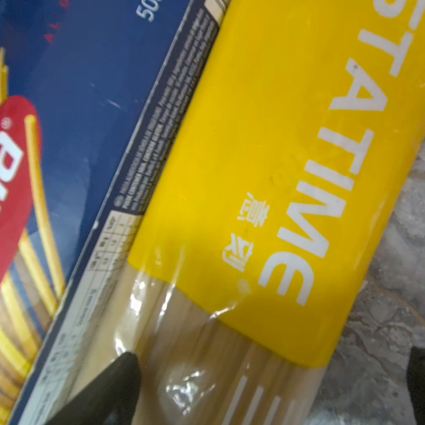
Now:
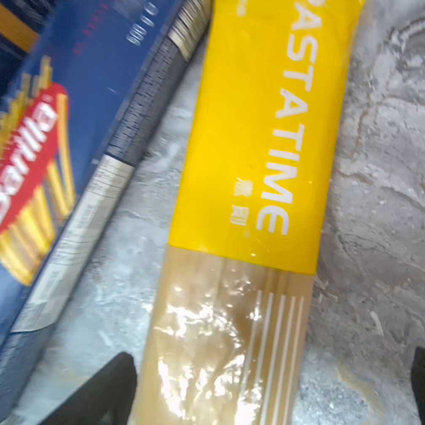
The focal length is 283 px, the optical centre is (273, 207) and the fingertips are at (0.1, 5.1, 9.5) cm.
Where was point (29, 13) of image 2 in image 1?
out of view
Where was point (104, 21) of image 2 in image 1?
out of view
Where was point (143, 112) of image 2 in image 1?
[164, 135]
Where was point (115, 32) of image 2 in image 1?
[113, 0]
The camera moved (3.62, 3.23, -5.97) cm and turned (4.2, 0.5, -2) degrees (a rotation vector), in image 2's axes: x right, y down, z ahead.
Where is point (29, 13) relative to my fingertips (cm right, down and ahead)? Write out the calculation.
Same point in image 1: out of view, so can't triangulate
Depth ≈ 16.2 cm
Right of the camera ≈ -14.0 cm
Down from the camera ≈ -10.4 cm
Offset = (right, down, depth) − fingertips = (-14.0, -10.4, 16.2) − (0.1, 5.1, 9.5) = (-14.1, -15.5, 6.7) cm
Between the fingers? no
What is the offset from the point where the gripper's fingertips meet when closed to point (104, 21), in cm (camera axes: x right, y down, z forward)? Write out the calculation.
Same point in image 1: out of view, so can't triangulate
Depth ≈ 15.0 cm
Right of the camera ≈ -9.0 cm
Down from the camera ≈ -9.2 cm
Offset = (right, down, depth) − fingertips = (-9.0, -9.2, 15.0) − (0.1, 5.1, 9.5) = (-9.1, -14.3, 5.5) cm
Between the fingers? no
